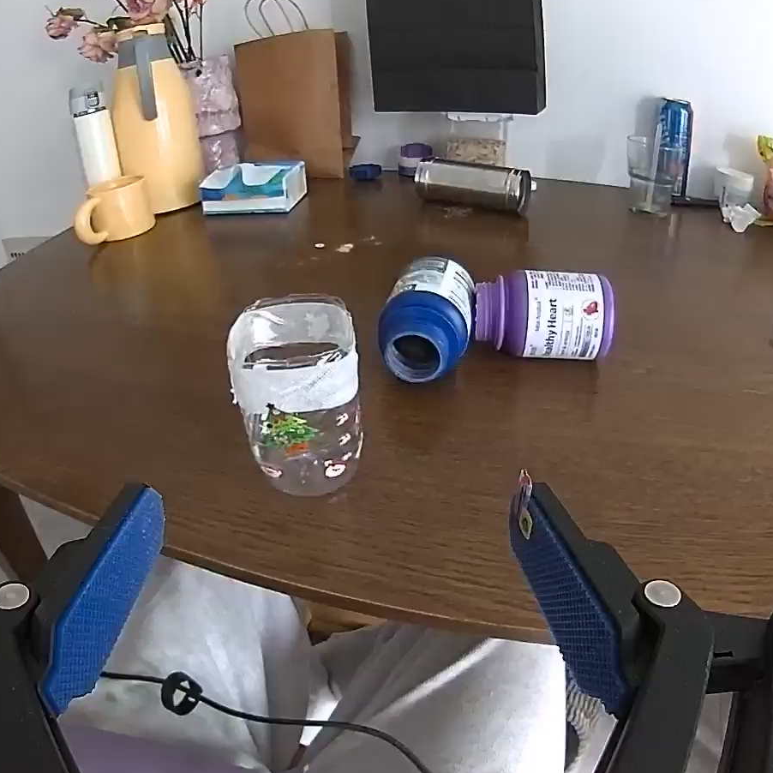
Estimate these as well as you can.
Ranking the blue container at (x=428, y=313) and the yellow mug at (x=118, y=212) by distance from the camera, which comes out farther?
the yellow mug
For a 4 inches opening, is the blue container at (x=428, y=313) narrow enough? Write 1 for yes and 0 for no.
1
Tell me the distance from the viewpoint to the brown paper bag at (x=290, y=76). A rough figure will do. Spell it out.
thirty-four inches
